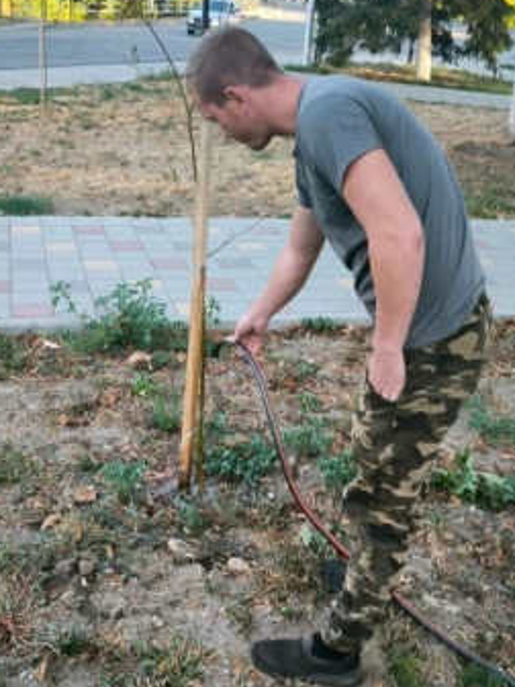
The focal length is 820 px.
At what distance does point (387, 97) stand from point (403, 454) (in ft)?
2.86

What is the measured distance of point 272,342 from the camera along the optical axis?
466cm

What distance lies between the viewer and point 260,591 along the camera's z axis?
2687 millimetres

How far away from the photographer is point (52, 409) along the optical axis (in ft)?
12.2

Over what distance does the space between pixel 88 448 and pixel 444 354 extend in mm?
1852

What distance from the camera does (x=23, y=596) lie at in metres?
2.56

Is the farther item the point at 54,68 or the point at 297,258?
the point at 54,68

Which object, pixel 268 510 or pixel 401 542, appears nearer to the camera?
pixel 401 542

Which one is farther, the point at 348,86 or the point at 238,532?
the point at 238,532

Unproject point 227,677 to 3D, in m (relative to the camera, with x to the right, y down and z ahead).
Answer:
(-0.09, 0.97, 2.34)

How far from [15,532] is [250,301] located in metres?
2.46

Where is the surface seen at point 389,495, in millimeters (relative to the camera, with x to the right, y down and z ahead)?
(343, 397, 2123)

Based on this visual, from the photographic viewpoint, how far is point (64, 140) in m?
9.56

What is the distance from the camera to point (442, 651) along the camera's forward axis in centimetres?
251

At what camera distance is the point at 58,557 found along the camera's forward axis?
2.74 meters

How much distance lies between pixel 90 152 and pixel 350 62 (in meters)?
14.3

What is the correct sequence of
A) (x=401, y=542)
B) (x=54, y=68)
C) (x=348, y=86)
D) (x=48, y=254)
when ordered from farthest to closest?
(x=54, y=68) > (x=48, y=254) > (x=401, y=542) > (x=348, y=86)

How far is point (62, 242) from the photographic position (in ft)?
19.5

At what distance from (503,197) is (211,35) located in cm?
691

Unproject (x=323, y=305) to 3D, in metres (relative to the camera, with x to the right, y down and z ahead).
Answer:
(0.41, -0.23, 5.12)

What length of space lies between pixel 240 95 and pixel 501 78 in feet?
73.8

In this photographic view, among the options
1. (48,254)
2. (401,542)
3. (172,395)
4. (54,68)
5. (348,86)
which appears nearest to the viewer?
(348,86)

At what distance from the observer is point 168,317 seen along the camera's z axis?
15.4 feet
